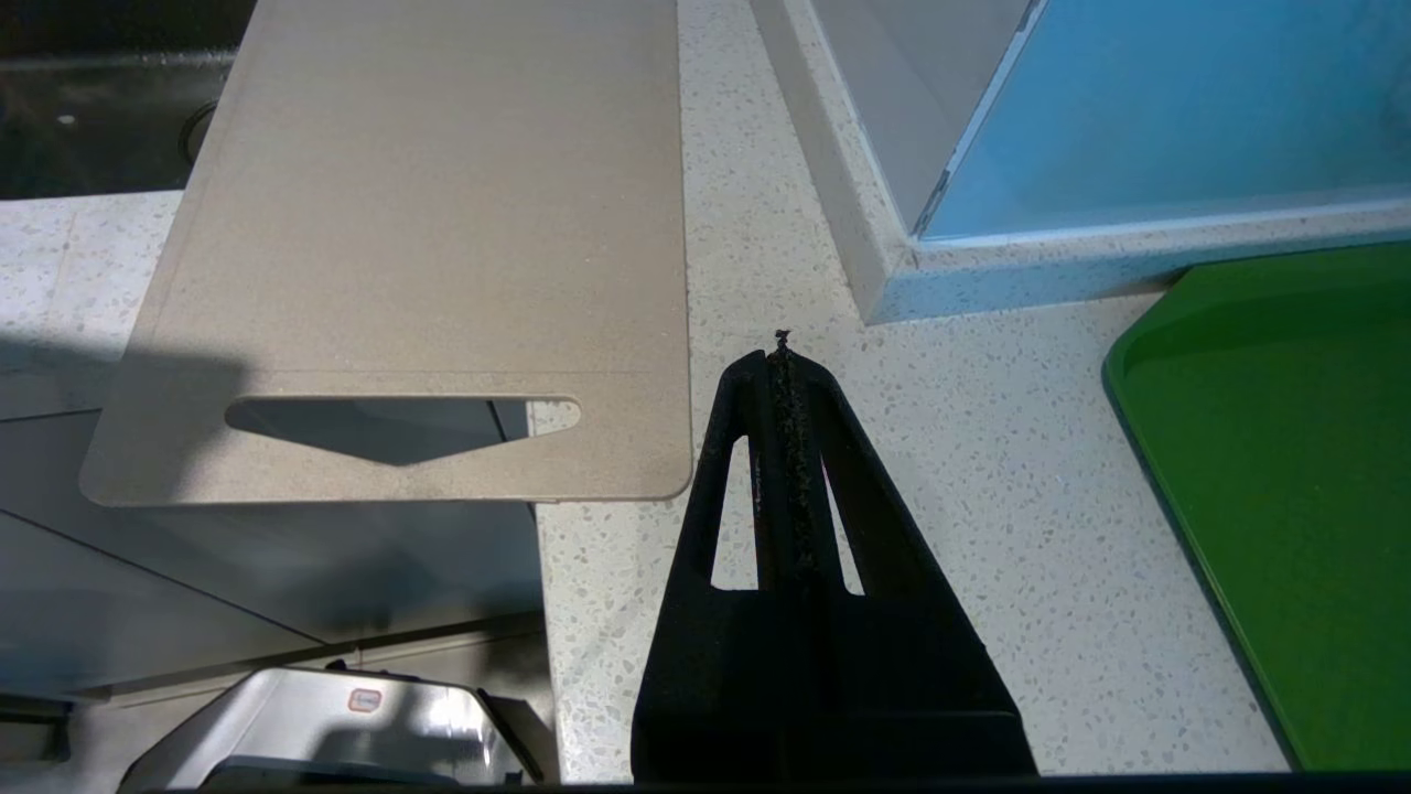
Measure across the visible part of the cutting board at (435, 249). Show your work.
True span ≈ 25.9 cm
Endpoints: (162, 253), (684, 246)
Span in the image = sqrt((684 - 162)^2 + (253 - 246)^2) = 522 px
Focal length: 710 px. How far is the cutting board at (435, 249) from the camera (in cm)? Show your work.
Distance from the camera = focal length * true span / span in the image = 710 * 25.9 / 522 = 35.2 cm
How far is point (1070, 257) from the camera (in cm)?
34.9
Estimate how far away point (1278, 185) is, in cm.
35.0
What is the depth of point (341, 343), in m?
0.332
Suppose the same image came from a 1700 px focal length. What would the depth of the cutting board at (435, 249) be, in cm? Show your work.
Distance from the camera = focal length * true span / span in the image = 1700 * 25.9 / 522 = 84.3 cm
